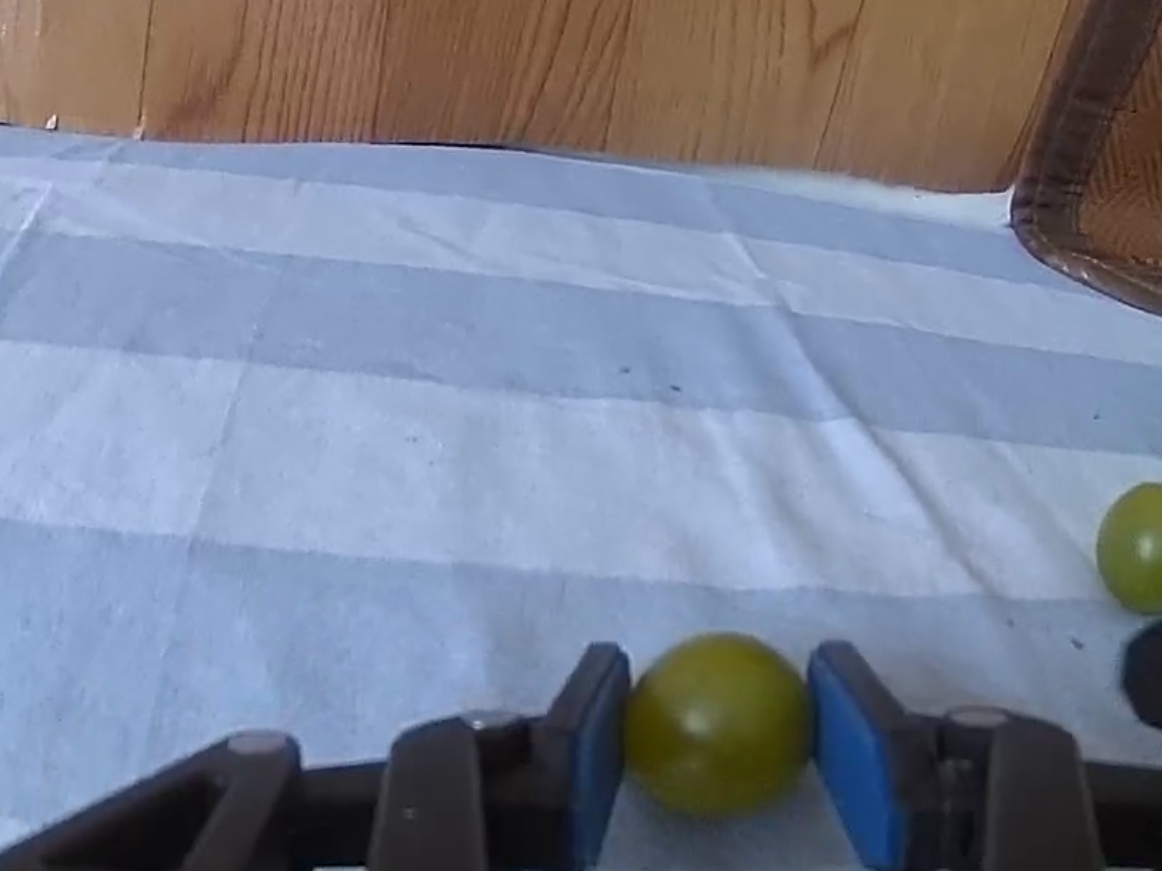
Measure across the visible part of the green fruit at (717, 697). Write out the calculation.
True span ~ 2.6 cm
Edges: (717, 634), (717, 816)
Apparent span = 816 - 634 = 182 px
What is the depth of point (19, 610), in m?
0.146
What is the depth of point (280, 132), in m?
0.350
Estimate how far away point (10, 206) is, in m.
0.256
